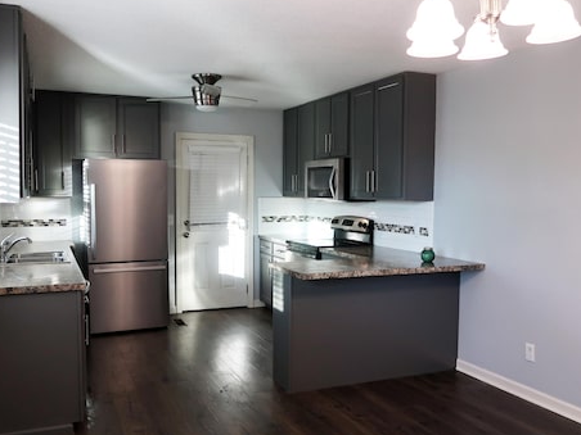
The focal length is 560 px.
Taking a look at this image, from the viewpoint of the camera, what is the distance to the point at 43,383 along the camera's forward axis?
10.0ft

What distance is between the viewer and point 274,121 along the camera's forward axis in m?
6.58

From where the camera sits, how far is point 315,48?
373cm

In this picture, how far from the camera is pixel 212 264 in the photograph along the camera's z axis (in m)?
6.30

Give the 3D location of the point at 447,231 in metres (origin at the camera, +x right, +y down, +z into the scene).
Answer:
(1.25, 0.11, 4.43)

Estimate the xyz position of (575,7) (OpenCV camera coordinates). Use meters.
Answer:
(1.47, -1.09, 2.92)

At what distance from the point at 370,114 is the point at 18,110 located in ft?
9.11

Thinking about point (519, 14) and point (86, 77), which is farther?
point (86, 77)

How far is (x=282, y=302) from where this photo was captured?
3.88m

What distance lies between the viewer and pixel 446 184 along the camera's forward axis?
14.5 feet

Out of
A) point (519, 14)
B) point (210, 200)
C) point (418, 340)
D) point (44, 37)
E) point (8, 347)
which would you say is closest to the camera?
point (519, 14)

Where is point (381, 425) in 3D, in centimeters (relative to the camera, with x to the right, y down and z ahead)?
(54, 124, 329)

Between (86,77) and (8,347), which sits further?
(86,77)

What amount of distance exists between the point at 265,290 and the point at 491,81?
11.4 feet

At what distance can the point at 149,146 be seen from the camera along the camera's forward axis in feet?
18.8

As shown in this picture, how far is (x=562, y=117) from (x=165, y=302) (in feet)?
12.7

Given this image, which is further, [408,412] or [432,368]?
[432,368]

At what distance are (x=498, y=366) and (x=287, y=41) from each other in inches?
106

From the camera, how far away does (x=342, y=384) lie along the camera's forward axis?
395 cm

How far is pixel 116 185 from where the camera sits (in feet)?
17.4

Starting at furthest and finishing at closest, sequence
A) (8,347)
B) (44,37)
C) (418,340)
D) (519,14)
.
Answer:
1. (418,340)
2. (44,37)
3. (8,347)
4. (519,14)

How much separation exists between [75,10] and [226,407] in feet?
8.15

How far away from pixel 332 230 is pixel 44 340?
3.79m
